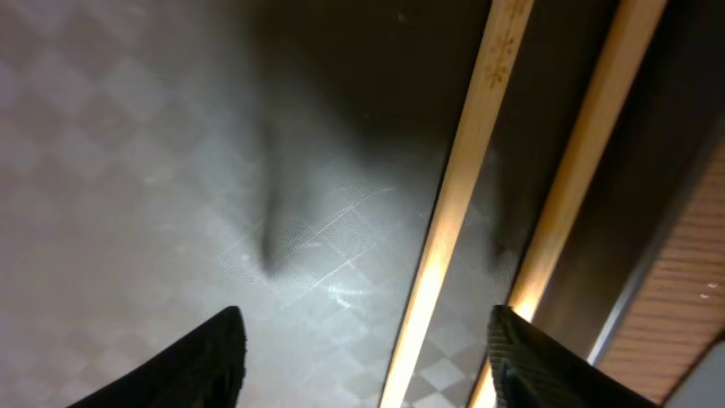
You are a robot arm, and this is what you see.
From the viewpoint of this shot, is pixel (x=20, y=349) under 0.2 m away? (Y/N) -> Y
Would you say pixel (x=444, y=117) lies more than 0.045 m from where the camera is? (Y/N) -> Y
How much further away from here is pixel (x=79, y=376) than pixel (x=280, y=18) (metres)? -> 0.056 m
